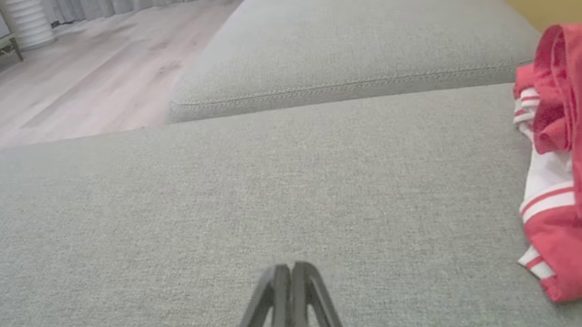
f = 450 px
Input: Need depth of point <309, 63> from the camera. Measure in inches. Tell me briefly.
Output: Maybe 24.9 inches.
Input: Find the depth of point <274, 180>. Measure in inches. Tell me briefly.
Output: That's 11.8 inches.
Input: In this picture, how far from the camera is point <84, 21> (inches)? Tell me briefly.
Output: I'd estimate 150.5 inches.
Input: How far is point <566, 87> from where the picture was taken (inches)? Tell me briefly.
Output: I'd estimate 9.4 inches.
